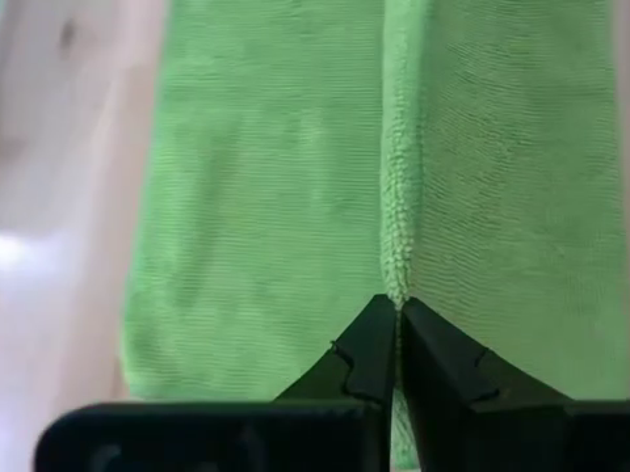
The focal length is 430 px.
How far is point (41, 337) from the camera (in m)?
0.212
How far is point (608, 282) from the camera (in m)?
0.184
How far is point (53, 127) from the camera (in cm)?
23.2
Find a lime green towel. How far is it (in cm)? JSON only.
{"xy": [360, 157], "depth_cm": 20.8}
